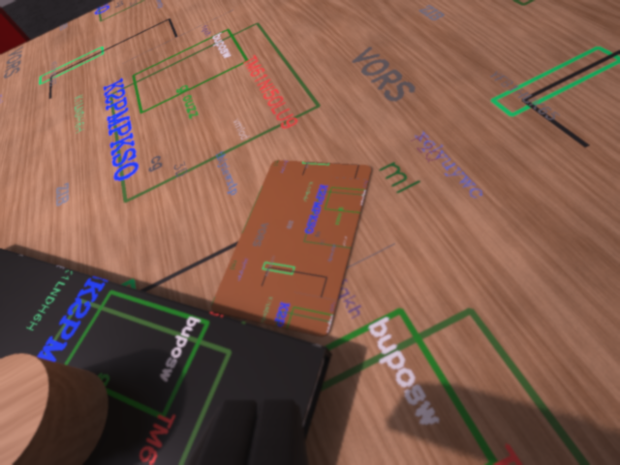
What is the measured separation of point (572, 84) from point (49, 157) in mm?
315

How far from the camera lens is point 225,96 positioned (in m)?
0.240

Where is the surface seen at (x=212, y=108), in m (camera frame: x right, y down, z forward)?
(-0.063, -0.080, 0.236)

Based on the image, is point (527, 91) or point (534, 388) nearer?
point (534, 388)

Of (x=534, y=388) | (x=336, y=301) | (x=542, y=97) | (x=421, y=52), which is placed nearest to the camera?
(x=534, y=388)

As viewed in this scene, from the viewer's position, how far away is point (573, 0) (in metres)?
0.206

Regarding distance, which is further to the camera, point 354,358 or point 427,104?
point 427,104

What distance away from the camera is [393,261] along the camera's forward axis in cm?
15.0

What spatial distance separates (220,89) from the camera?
0.805 ft

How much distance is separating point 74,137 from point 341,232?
8.50 inches

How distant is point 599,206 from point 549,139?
3.9 cm

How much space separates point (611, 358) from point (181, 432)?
14.1 centimetres

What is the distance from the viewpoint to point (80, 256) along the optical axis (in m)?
0.195

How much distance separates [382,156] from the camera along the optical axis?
0.593 feet

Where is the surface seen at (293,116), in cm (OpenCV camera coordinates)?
(-1.0, -6.7, 21.3)

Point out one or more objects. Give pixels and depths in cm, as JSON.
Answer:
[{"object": "card", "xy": [295, 246], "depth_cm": 16.4}, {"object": "cylinder", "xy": [48, 412], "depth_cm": 11.2}, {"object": "book", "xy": [151, 357], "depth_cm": 14.1}]

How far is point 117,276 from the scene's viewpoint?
0.595ft

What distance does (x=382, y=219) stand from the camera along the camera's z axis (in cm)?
16.2
